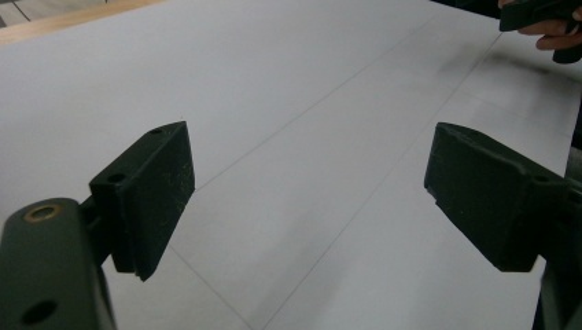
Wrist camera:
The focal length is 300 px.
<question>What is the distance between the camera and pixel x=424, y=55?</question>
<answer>37.3 cm</answer>
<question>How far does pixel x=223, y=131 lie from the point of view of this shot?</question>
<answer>24.5 cm</answer>
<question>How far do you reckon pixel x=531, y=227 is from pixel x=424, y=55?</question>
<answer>35.6 cm</answer>
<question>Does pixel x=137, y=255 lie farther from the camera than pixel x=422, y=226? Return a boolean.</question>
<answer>false</answer>
